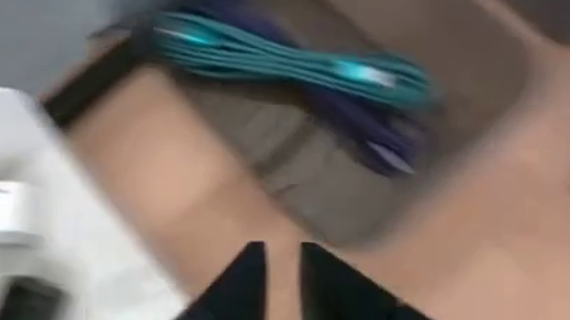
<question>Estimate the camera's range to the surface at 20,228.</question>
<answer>26.8 cm.</answer>
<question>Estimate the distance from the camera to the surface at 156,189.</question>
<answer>30.0 cm.</answer>
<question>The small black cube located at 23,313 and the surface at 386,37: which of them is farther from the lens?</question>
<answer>The surface at 386,37.</answer>
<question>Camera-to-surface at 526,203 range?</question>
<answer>30.3 cm.</answer>
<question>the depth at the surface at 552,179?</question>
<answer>30.8 cm.</answer>
